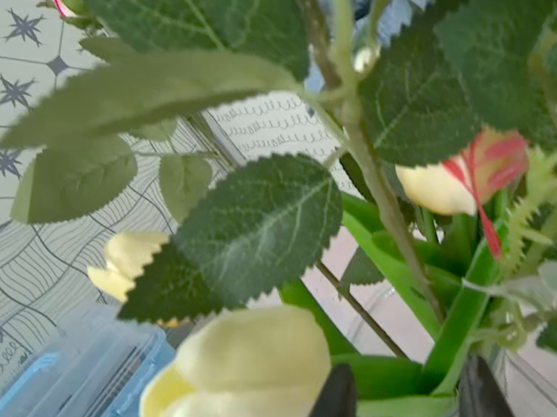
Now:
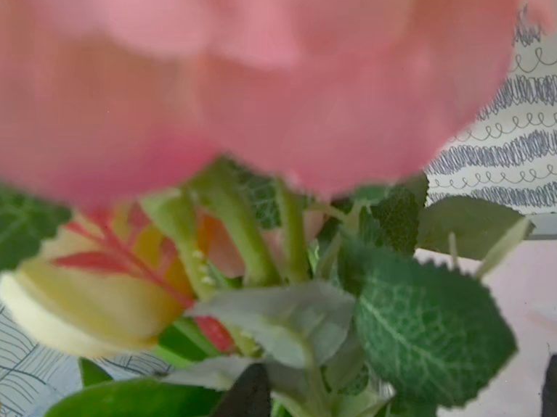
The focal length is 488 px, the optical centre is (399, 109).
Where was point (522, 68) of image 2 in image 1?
out of view
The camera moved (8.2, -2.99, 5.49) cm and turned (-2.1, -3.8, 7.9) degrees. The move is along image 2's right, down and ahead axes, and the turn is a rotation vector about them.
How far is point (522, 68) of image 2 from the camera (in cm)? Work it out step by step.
Match in image 1: out of view, so can't triangulate
Depth by eye ≈ 34.9 cm
